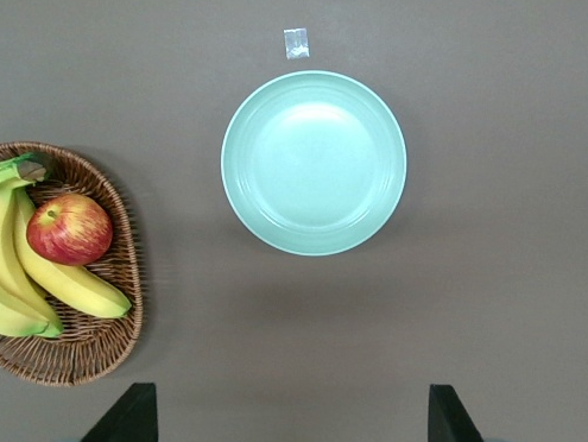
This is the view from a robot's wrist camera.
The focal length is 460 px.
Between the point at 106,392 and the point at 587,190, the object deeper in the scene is the point at 106,392.
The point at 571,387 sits 55.2 cm from the camera.
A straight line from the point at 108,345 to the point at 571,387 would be 56.8 cm long.
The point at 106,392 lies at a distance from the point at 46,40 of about 41.5 cm.
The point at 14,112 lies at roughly 52.2 cm from the camera.
